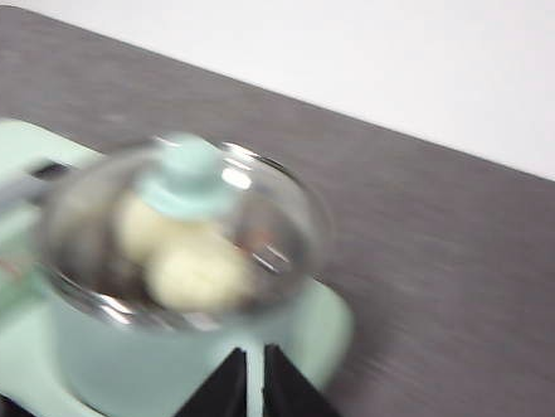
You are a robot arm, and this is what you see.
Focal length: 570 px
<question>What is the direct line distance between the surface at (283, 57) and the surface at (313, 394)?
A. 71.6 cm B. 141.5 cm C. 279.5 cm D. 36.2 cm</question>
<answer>A.</answer>
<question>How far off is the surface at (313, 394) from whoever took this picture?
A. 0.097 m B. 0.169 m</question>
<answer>A.</answer>
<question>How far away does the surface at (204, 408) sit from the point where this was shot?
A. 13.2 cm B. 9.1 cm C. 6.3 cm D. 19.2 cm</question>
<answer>B.</answer>
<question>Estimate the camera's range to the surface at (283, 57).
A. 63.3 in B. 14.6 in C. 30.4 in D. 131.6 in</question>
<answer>C.</answer>
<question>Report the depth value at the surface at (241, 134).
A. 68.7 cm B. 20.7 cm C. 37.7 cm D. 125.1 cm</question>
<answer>A.</answer>
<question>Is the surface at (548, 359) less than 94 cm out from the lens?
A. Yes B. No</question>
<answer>A.</answer>
